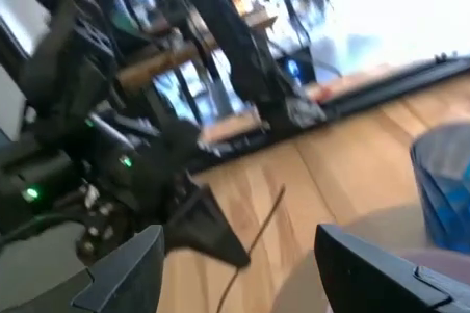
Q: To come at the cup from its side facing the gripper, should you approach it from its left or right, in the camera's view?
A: left
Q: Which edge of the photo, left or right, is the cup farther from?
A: left
